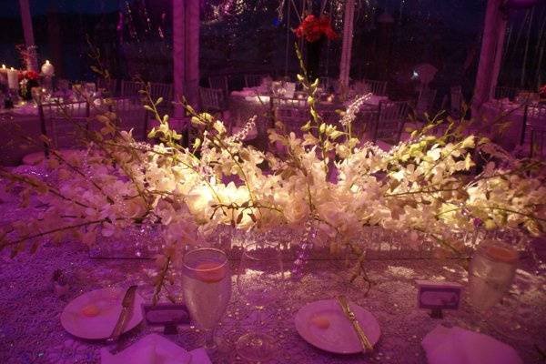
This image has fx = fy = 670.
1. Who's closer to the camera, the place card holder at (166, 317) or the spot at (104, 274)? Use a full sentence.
Comparing how far the place card holder at (166, 317) and the spot at (104, 274) are from the camera, the nearer is the place card holder at (166, 317).
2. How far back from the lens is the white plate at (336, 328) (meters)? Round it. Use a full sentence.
In camera coordinates, the white plate at (336, 328) has a depth of 1.3 m.
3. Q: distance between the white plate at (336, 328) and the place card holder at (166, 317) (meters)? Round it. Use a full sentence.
The direct distance between the white plate at (336, 328) and the place card holder at (166, 317) works out to 0.3 m.
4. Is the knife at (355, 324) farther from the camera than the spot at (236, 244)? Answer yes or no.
no
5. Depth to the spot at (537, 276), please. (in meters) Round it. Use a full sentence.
The camera is separated from the spot at (537, 276) by 1.5 m.
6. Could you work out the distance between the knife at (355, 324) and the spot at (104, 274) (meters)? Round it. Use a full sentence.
The knife at (355, 324) and the spot at (104, 274) sit about 0.6 m from each other.
